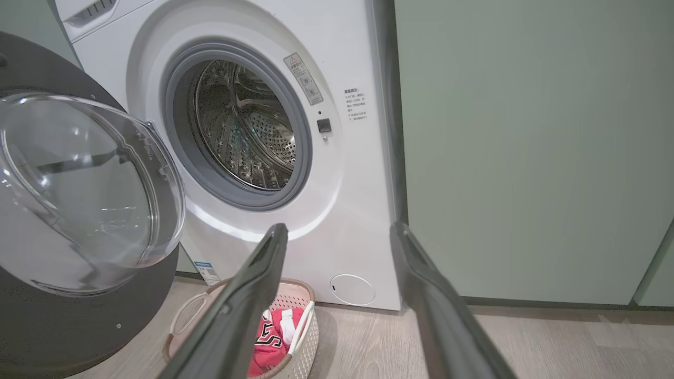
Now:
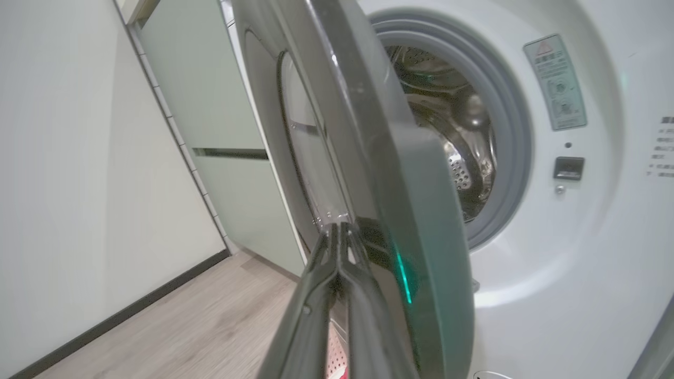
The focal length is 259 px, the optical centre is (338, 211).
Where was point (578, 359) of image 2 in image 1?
[370, 242]
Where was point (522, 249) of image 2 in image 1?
[322, 181]
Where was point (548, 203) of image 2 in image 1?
[323, 148]
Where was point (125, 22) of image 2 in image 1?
out of view
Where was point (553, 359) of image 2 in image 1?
[360, 248]
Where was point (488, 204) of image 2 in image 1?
[297, 157]
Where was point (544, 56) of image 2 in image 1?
[294, 64]
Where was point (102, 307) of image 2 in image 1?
out of view
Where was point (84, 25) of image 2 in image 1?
out of view
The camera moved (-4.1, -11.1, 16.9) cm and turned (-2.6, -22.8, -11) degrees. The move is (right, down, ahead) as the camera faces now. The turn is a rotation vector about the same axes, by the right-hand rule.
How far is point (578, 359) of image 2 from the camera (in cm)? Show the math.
Match in image 1: (370, 242)
Lens distortion: too large to triangulate
Depth by eye ≈ 30.7 cm
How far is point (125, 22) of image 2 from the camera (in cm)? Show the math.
Match in image 1: out of view, so can't triangulate
Depth by eye ≈ 81.9 cm
